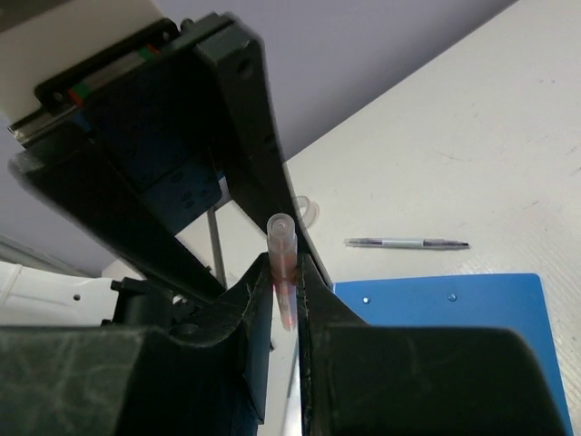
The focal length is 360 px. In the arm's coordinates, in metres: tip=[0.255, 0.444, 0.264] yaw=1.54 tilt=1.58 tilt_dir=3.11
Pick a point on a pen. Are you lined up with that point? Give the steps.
Pen: pixel (282, 240)
Where the gripper would land if lowered vertically: (434, 395)
Error right in the image ≈ 0.012 m, after correcting for the viewing angle (in raw pixels, the point is left of the landing spot)
Error up in the image ≈ -0.009 m, after correcting for the viewing angle (in raw pixels, the point is above the landing spot)
Image right, in the arm's axes = (cos(yaw), sin(yaw)) = (cos(1.54), sin(1.54)) = (0.031, 1.000)
Image up, in the arm's axes = (-sin(yaw), cos(yaw)) = (-1.000, 0.031)
Move = error right × image right + error up × image up = 0.012 × (0.031, 1.000) + (-0.009) × (-1.000, 0.031) = (0.009, 0.012) m
Goal = tip + move = (0.255, 0.444) + (0.009, 0.012) = (0.264, 0.456) m
Distance to move = √(0.009² + 0.012²) = 0.015 m
Lined up (within 0.02 m)? 0.015 < 0.02, so yes
